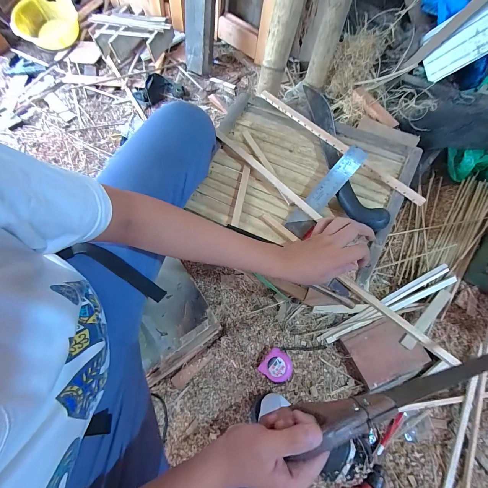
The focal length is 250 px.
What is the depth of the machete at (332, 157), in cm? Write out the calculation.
Opposite edges: (303, 85), (382, 229)
True span ≈ 33.1 cm
Apparent span = √((382 - 303)² + (229 - 85)²) = 164 px
Depth = focal length · true span / apparent span = 250 · 33.1 / 164 = 50.5 cm
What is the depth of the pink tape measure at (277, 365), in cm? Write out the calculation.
Opposite edges: (264, 356), (291, 377)
True span ≈ 9.6 cm
Apparent span = √((291 - 264)² + (377 - 356)²) = 34 px
Depth = focal length · true span / apparent span = 250 · 9.6 / 34 = 70.6 cm
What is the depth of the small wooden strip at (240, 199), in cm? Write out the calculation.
Opposite edges: (247, 166), (233, 225)
True span ≈ 12.2 cm
Apparent span = √((247 - 233)² + (225 - 166)²) = 61 px
Depth = focal length · true span / apparent span = 250 · 12.2 / 61 = 50.0 cm
